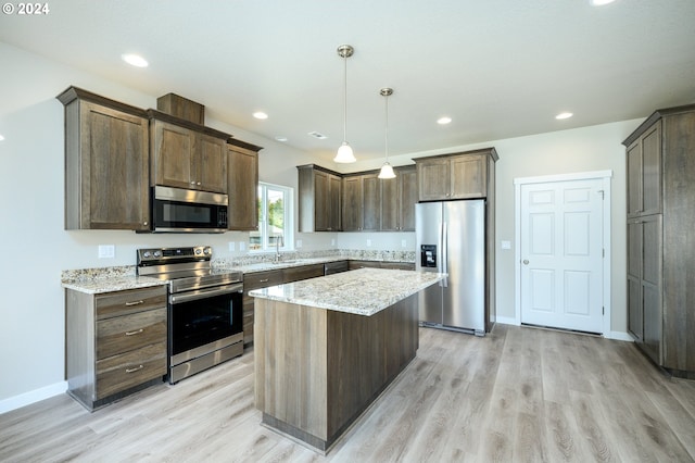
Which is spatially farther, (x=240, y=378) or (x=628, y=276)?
(x=628, y=276)

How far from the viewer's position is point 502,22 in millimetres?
2096

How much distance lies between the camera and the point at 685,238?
2.83 metres

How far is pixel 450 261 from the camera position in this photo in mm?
4328

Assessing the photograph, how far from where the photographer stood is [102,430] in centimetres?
214

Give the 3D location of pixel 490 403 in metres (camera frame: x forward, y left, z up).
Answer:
(2.49, -1.14, -1.38)

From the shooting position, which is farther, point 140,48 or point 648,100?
point 648,100

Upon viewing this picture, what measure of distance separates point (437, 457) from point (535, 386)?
55.9 inches

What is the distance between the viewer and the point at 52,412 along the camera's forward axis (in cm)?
236

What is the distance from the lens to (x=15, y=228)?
2.40 metres

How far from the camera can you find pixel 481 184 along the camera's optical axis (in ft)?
13.9

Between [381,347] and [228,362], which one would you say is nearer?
[381,347]

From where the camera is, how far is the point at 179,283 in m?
2.83

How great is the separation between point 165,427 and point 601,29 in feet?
13.5

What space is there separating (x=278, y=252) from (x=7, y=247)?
283 centimetres

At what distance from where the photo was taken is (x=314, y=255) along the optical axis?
5.57m

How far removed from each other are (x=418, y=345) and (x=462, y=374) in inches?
26.0

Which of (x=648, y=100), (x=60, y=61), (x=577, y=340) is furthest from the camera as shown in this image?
(x=577, y=340)

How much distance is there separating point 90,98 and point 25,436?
248 cm

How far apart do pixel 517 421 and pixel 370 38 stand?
2.97 meters

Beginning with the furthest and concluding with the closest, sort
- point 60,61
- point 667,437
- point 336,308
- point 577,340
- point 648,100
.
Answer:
1. point 577,340
2. point 648,100
3. point 60,61
4. point 667,437
5. point 336,308

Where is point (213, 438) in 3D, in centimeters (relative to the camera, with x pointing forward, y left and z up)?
(206, 89, -137)

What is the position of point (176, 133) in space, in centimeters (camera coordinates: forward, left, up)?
(307, 168, 97)
